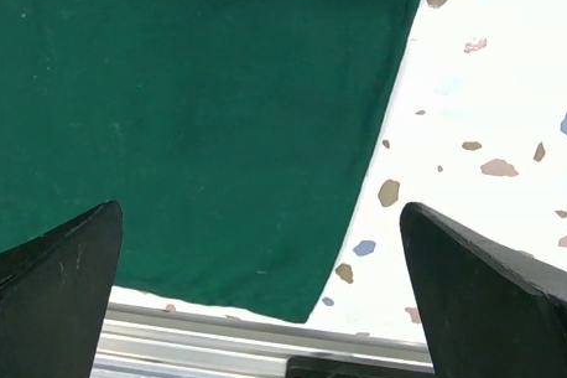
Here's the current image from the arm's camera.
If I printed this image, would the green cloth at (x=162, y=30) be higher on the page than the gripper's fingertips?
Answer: Yes.
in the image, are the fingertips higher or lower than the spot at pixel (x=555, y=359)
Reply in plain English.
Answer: The fingertips are higher in the image.
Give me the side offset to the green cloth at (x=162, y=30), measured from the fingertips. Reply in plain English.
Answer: Lining my fingers up with the green cloth at (x=162, y=30) takes a sideways move of 50 mm to the left.
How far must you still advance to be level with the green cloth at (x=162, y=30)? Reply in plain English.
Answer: The remaining forward travel before the fingers are even with the green cloth at (x=162, y=30) is 120 mm.
